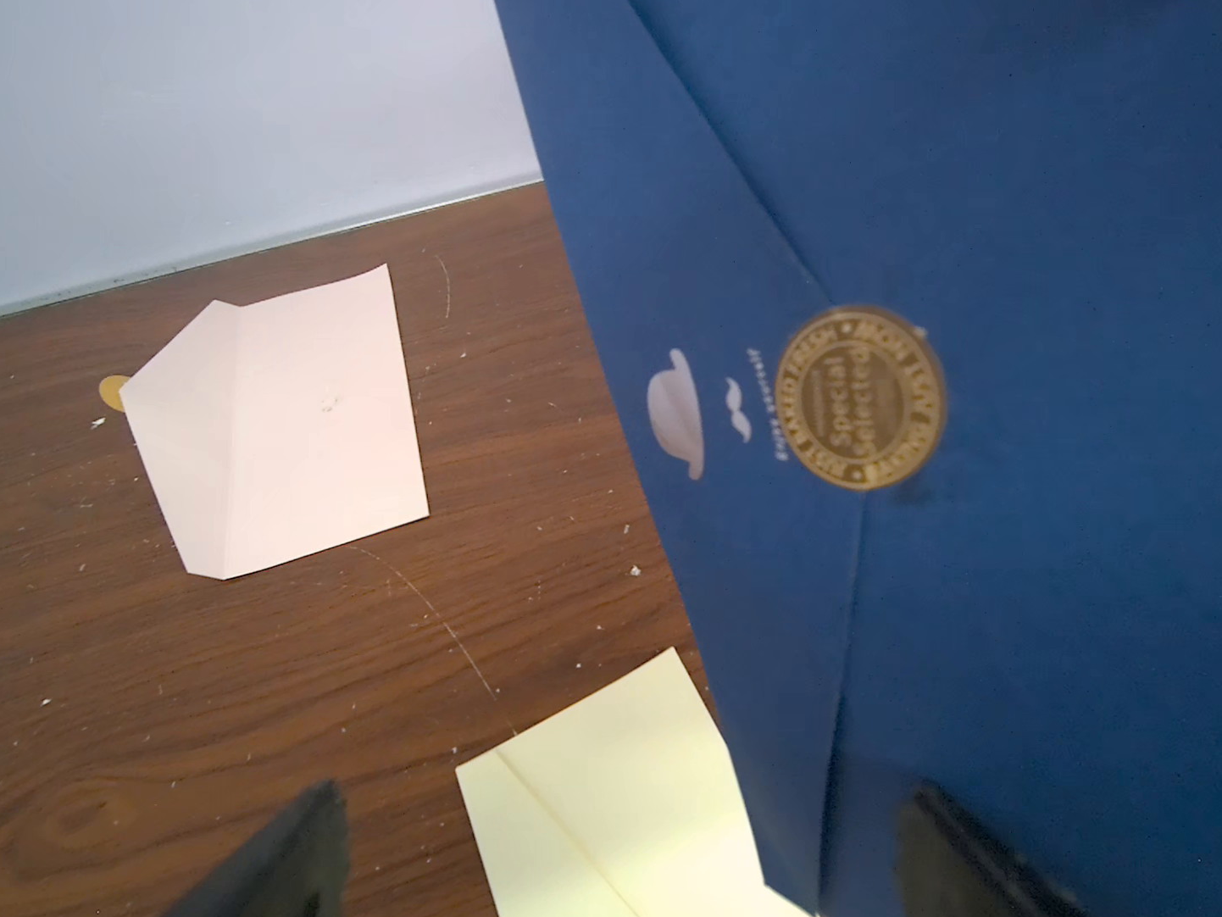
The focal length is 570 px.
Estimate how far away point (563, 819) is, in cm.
23.8
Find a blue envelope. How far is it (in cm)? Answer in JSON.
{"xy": [1069, 138], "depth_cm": 5.2}
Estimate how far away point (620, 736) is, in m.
0.254
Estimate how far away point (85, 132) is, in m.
0.400
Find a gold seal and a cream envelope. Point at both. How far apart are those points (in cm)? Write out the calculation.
Gold seal: at (861, 396), depth ≈ 7.3 cm
Cream envelope: at (268, 410), depth ≈ 36.8 cm
Gap in the image plane ≈ 25.8 cm
Depth gap = 36.8 − 7.3 = 29.5 cm
Distance = √(gap in the image plane² + depth gap²) = √(25.8² + 29.5²) = 39.2 cm
